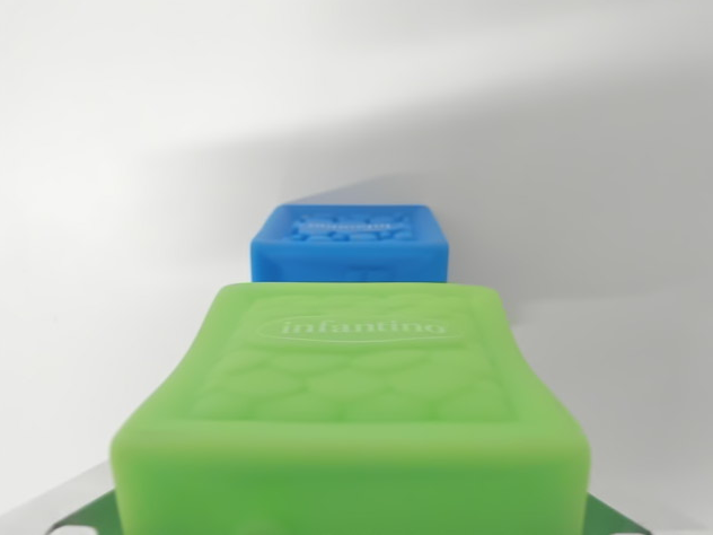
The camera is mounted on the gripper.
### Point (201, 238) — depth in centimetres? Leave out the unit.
20.3

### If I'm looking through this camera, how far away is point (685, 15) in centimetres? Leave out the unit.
18.1

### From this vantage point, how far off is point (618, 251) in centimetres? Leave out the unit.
20.2

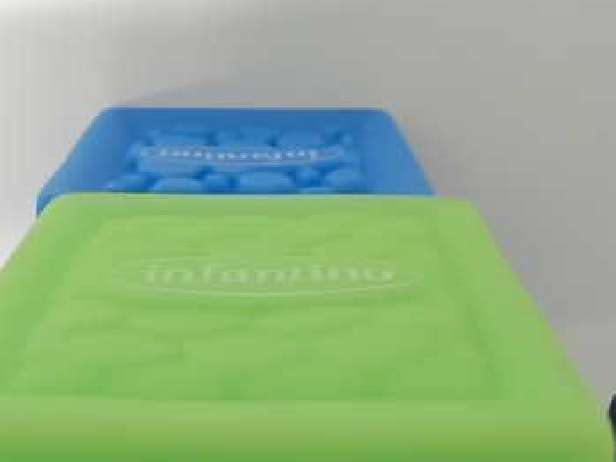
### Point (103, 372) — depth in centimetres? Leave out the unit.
7.2

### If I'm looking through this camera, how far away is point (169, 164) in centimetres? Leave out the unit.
13.5

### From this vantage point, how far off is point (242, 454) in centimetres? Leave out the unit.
6.5

